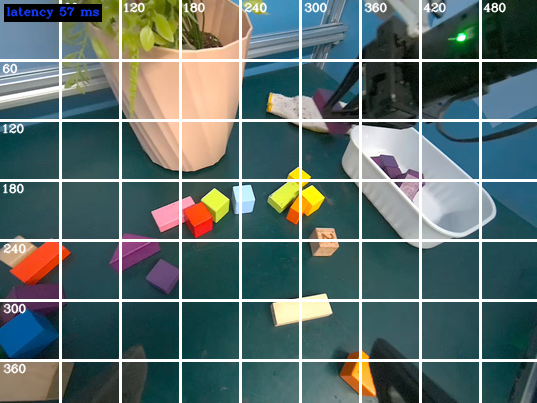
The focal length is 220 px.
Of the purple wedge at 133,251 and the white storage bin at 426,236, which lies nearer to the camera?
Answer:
Between the purple wedge at 133,251 and the white storage bin at 426,236, the one closer to the camera is the purple wedge.
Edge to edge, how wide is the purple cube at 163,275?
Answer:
Side to side, the width of the purple cube at 163,275 is about 0.034 m.
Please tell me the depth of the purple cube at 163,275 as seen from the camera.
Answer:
The purple cube at 163,275 has a depth from the camera of 0.273 m.
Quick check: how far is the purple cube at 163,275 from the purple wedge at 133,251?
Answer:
In the real scene, the purple cube at 163,275 and the purple wedge at 133,251 are separated by 0.045 m, point to point.
